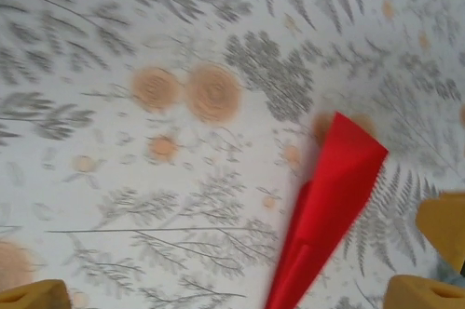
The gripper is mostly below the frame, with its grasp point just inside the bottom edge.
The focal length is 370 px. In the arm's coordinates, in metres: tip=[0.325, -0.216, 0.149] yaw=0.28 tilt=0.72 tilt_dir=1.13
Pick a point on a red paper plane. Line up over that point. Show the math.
Red paper plane: at (333, 198)
Spot straight below the gripper: (108, 237)
Offset right in the picture: about 0.168 m
Offset up in the picture: about 0.017 m
Picture right, in the arm's axes = (cos(yaw), sin(yaw)) = (cos(0.28), sin(0.28)) = (0.961, 0.276)
Picture up, in the arm's axes = (-sin(yaw), cos(yaw)) = (-0.276, 0.961)
Move = offset right * picture right + offset up * picture up = 0.168 * (0.961, 0.276) + 0.017 * (-0.276, 0.961) = (0.157, 0.063) m
Target = tip + move = (0.325, -0.216) + (0.157, 0.063) = (0.482, -0.153) m
Distance to move = sqrt(0.157^2 + 0.063^2) = 0.169 m
Lined up to begin with (within 0.02 m)? 0.169 >= 0.02, so no
